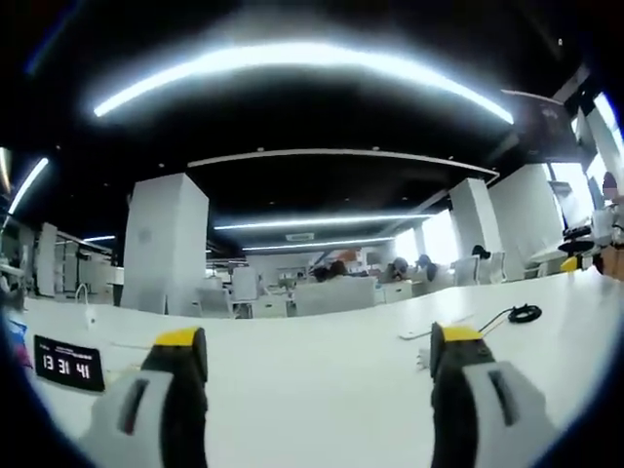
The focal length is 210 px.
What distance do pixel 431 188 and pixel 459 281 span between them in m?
3.086

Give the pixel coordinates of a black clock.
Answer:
[68, 362]

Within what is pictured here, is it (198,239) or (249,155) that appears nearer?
(249,155)

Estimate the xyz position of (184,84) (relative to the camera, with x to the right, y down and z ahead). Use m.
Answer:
(-1.333, -1.532, 1.355)

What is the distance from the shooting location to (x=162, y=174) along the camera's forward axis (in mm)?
2563

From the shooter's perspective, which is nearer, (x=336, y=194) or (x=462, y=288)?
(x=462, y=288)

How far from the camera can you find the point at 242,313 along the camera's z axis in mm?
2555

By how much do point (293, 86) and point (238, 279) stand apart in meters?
2.325

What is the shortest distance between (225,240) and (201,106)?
12.985 feet

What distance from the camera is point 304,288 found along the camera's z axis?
1.168 metres

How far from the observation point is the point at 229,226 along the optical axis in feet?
16.322

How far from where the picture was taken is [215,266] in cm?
508.6

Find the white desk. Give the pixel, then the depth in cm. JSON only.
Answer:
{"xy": [322, 361], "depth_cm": 36.8}

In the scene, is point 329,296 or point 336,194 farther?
point 336,194

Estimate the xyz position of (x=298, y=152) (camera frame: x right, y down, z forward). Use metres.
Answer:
(-0.232, -1.154, 2.750)

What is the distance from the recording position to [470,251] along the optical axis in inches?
148.49

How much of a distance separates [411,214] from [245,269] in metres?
4.834

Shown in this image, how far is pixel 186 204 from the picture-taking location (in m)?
2.723

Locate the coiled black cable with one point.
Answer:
(523, 313)

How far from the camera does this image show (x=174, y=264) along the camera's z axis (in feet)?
7.331
